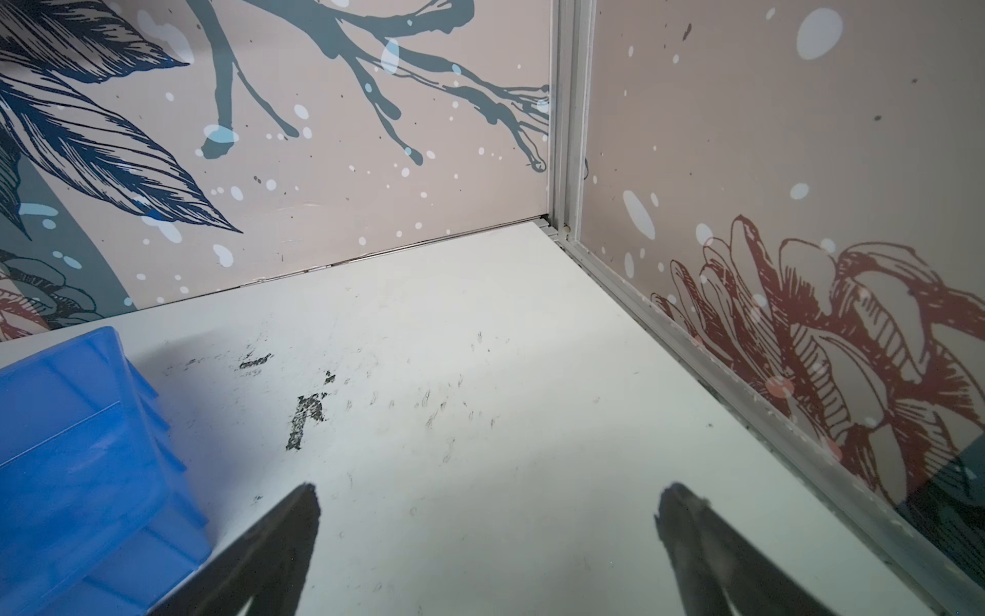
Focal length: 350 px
Question: What lateral correction lines the TCP up with the blue bin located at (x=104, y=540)?
Answer: 0.159 metres left

Question: Say whether I should move up or down, in my camera's view, to point at the blue bin.
Answer: down

Question: Still short of the blue bin after the jaws advance 0.049 metres straight ahead?
Answer: no

